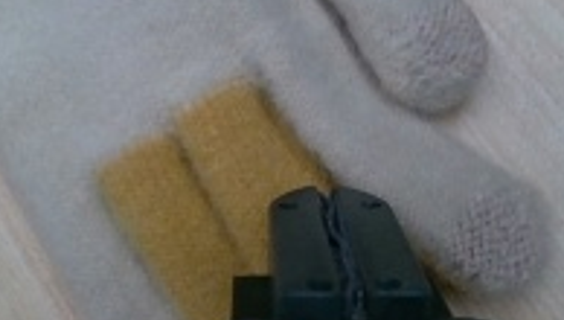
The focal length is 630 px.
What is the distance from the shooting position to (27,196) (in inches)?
5.08

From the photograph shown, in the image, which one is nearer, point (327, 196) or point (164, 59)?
point (327, 196)

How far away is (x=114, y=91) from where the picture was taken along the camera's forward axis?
0.424 feet

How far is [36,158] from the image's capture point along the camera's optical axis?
130mm

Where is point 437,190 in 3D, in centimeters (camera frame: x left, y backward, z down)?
(-2.3, -9.4, 0.5)

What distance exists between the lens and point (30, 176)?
13.0cm

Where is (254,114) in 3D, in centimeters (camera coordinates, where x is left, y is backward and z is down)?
(0.5, -10.9, -0.8)

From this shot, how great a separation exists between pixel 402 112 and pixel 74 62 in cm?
6.8

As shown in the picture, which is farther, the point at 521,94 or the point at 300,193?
the point at 521,94

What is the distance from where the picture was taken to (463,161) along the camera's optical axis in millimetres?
108

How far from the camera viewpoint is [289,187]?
98 mm

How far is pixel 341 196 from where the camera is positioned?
96 millimetres

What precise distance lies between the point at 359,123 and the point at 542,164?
0.043 metres

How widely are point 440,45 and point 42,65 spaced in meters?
0.081

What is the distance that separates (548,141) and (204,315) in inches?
2.88

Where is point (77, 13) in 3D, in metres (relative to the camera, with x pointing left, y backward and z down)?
(0.043, -0.134, -0.031)

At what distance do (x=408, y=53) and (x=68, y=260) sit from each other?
7.8cm

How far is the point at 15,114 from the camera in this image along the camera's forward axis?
13.2 cm

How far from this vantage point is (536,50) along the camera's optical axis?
12.6 centimetres

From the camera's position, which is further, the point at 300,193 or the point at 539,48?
the point at 539,48

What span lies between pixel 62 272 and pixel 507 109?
0.093 m
